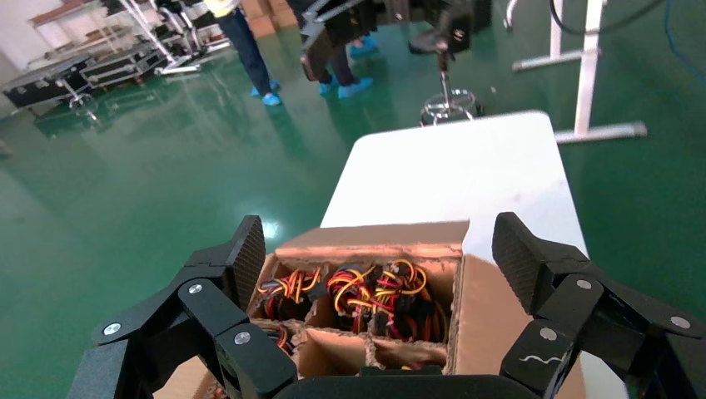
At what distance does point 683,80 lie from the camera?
203.6 cm

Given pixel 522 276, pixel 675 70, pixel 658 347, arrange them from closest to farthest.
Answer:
pixel 658 347
pixel 522 276
pixel 675 70

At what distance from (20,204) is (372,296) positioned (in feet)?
13.29

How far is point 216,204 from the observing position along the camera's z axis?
2410mm

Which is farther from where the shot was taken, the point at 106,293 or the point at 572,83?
the point at 572,83

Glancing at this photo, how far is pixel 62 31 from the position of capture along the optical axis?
18.229 feet

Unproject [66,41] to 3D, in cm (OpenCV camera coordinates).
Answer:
(-452.5, -255.5, 564.3)

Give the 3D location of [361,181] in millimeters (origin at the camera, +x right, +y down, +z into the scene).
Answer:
(22, -62, 1040)

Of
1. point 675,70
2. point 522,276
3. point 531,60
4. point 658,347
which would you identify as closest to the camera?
point 658,347

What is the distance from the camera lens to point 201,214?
2.37 m

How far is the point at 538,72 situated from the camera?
2.54 metres

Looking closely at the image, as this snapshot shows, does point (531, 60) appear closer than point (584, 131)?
No

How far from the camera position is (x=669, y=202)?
56.76 inches

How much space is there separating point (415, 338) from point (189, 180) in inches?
106.09

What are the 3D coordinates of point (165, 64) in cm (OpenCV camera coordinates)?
(-292.8, -215.9, 557.8)

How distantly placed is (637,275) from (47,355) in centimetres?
262.6

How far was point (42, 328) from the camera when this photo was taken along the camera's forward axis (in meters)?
1.94

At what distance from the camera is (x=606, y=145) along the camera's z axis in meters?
1.78

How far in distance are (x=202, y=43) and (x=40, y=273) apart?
451.7 centimetres

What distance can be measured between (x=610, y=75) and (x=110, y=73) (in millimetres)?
6261

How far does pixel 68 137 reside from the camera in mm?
4220

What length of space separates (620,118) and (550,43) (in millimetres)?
1274

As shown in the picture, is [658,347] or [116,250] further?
[116,250]
